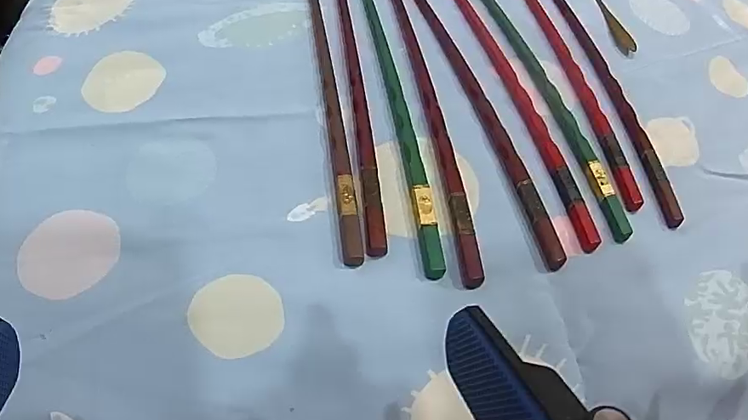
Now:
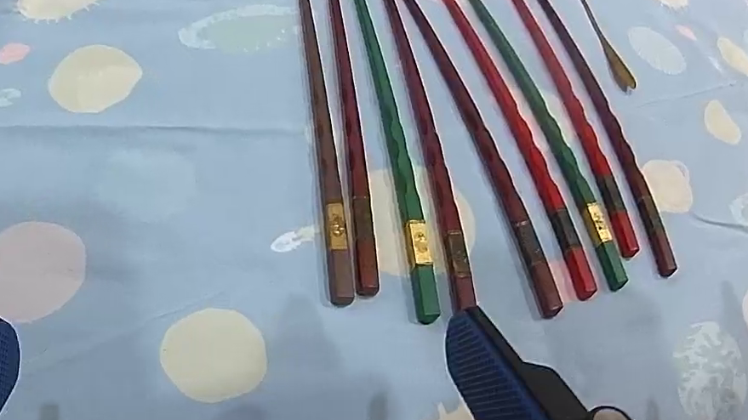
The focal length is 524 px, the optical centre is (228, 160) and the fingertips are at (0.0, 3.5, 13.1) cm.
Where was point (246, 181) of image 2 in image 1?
[263, 161]
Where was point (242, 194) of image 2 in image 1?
[259, 172]
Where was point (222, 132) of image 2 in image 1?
[240, 119]
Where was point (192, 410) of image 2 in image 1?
[216, 366]
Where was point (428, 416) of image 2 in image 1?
[437, 368]
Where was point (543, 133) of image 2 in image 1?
[543, 98]
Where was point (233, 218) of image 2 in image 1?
[251, 194]
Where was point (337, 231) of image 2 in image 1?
[347, 199]
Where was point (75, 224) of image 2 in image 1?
[109, 210]
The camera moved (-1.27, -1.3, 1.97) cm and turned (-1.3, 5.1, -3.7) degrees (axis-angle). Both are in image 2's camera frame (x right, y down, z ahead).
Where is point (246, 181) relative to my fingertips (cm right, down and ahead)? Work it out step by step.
Same point in image 1: (263, 161)
Lens distortion: small
With the camera's turn undone = (263, 161) rotated by (1.3, -5.1, 3.7) degrees = (217, 150)
Parallax in y = 150 - 181 = -31 px
Pixels from centre = 150 - 160 = -10 px
Depth = (focal length * move down - pixels from centre * move ahead) / parallax = (524 * (-1.3) - (-10) * 1.97) / (-31) = (-681.2 - (-19.7)) / (-31) = -661.5 / (-31) = 21.3 cm
Right of the camera = (x - centre x) * depth / focal length = (246 - 228) * 21.3 / 524 = 0.7 cm
Down from the camera = (y - centre y) * depth / focal length = (181 - 160) * 21.3 / 524 = 0.9 cm
From the fingertips = (right, down, depth) - fingertips = (0.7, 0.9, 21.3) - (0.0, 3.5, 13.1) = (0.7, -2.6, 8.2) cm
Between the fingers? no
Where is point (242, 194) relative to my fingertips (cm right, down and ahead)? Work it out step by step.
Same point in image 1: (259, 172)
Lens distortion: small
With the camera's turn undone = (259, 172) rotated by (1.3, -5.1, 3.7) degrees = (212, 161)
Parallax in y = 161 - 194 = -33 px
Pixels from centre = 161 - 160 = 1 px
Depth = (focal length * move down - pixels from centre * move ahead) / parallax = (524 * (-1.3) - 1 * 1.97) / (-33) = (-681.2 - 1.97) / (-33) = -683.17 / (-33) = 20.7 cm
Right of the camera = (x - centre x) * depth / focal length = (242 - 228) * 20.7 / 524 = 0.6 cm
Down from the camera = (y - centre y) * depth / focal length = (194 - 160) * 20.7 / 524 = 1.3 cm
From the fingertips = (right, down, depth) - fingertips = (0.6, 1.3, 20.7) - (0.0, 3.5, 13.1) = (0.6, -2.2, 7.6) cm
Between the fingers? no
